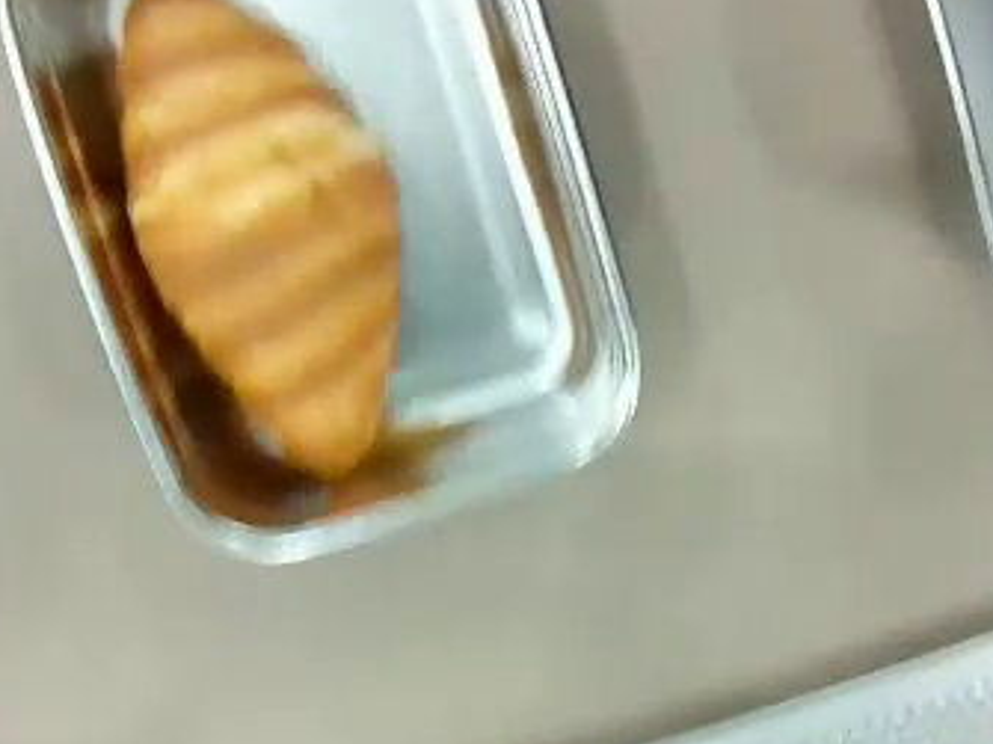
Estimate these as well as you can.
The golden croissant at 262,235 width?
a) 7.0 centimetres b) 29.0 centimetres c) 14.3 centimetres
a

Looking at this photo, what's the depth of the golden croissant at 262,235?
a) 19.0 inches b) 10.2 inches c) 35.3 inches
b

